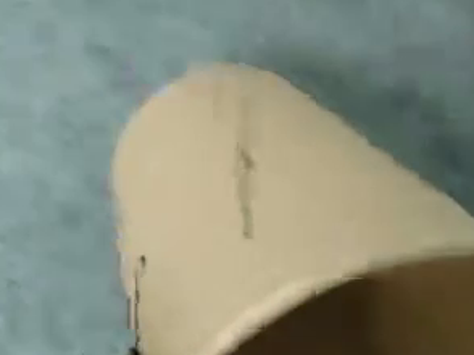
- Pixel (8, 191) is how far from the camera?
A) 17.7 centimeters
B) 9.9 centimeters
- A
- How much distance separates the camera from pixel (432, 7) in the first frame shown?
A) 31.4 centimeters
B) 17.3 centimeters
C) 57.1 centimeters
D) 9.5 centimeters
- B
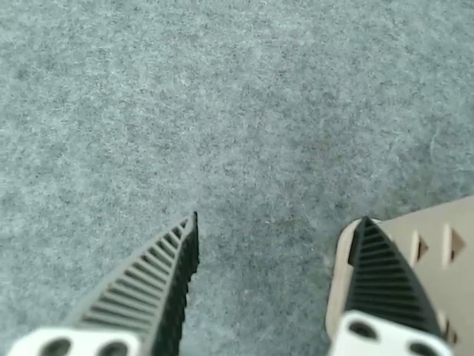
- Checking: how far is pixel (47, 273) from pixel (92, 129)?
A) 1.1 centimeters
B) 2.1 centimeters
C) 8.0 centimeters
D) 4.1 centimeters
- C
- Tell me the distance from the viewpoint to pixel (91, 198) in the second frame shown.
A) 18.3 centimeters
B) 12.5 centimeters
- A
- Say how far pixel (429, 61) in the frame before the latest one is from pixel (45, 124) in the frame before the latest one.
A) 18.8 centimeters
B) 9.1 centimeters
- B
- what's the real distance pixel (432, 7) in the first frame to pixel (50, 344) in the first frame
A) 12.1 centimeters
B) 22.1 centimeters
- A
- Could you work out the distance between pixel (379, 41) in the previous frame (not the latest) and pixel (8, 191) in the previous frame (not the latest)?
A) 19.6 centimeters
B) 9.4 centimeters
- B
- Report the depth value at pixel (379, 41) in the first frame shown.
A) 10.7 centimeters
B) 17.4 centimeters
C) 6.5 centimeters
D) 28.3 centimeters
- B
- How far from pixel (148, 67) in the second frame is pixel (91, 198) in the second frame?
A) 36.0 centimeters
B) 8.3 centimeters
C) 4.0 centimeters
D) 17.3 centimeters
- B
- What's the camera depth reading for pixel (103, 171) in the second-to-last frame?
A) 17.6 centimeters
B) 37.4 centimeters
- A
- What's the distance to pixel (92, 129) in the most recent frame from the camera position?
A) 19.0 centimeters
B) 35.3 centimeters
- A
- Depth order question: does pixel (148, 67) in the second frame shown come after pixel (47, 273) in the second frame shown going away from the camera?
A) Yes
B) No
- A
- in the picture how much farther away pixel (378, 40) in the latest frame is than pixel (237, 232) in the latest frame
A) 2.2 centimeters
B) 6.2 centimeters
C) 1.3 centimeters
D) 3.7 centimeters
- D
